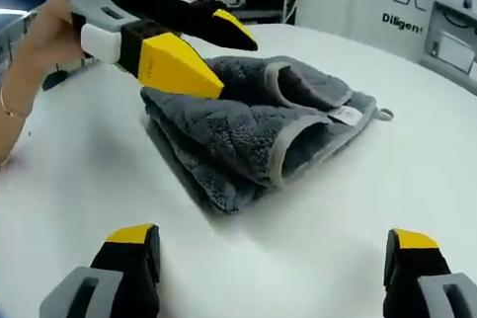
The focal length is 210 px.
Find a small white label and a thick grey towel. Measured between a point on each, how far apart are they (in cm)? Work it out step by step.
Small white label: pixel (344, 114), depth ≈ 21.1 cm
Thick grey towel: pixel (245, 143), depth ≈ 10.6 cm
Difference in the image plane ≈ 9.7 cm
Depth difference = 21.1 − 10.6 = 10.5 cm
Distance = √(difference in the image plane² + depth difference²) = √(9.7² + 10.5²) = 14.3 cm
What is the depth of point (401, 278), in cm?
5.7
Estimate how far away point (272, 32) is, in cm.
76.8
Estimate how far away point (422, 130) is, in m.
0.246
